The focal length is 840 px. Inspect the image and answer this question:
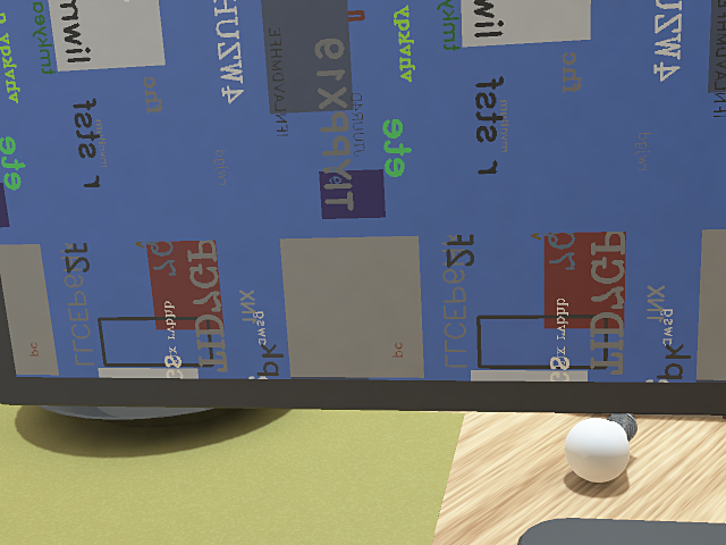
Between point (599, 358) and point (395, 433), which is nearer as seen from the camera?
point (599, 358)

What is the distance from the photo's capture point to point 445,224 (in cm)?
27.5

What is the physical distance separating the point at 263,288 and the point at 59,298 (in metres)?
0.08

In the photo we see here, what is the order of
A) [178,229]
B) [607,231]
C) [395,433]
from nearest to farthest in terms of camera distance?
[607,231]
[178,229]
[395,433]

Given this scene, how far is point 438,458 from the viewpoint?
0.47 meters

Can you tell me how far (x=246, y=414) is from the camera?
1.804 feet

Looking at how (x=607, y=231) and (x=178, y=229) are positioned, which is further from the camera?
(x=178, y=229)

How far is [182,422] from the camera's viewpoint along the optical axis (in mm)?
536

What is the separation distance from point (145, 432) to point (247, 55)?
1.073 feet

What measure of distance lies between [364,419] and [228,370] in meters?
0.24

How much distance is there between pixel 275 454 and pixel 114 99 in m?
0.27

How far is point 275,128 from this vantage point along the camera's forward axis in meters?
0.28

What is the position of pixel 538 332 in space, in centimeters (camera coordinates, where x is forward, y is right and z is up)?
(27.8, 5.8, -2.0)

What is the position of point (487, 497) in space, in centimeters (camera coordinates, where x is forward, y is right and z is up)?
(42.8, 6.3, -11.5)

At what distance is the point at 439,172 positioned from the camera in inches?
10.67

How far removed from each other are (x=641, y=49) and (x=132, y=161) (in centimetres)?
16.9

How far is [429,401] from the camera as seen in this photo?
291mm

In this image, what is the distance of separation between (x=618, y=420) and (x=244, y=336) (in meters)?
0.25

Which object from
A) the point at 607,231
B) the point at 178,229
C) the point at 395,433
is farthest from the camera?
the point at 395,433

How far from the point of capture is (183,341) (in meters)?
0.30

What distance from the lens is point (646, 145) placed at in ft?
0.85

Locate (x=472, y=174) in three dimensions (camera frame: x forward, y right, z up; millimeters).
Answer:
(269, 35, 32)
